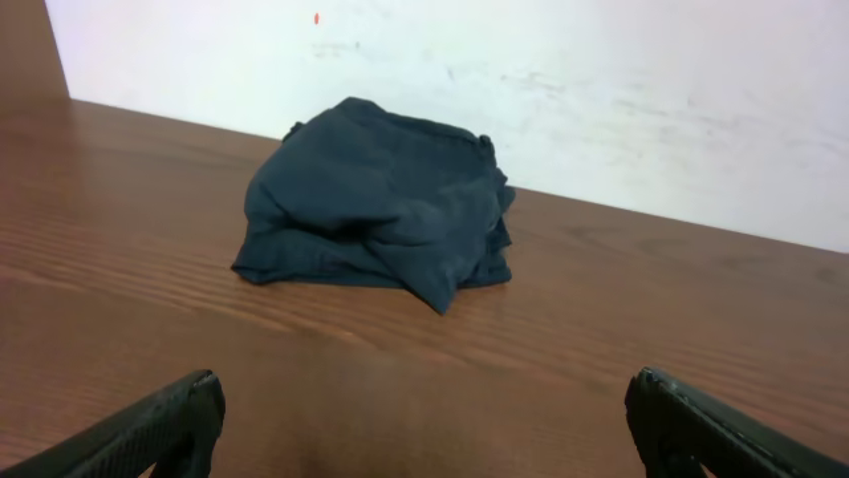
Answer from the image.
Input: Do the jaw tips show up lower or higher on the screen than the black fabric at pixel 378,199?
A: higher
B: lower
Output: B
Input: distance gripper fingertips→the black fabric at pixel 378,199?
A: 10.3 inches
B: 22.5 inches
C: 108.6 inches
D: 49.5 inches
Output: A
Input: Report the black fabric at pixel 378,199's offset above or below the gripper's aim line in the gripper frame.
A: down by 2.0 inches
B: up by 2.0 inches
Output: A
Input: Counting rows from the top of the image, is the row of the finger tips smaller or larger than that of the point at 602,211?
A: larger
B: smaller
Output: A
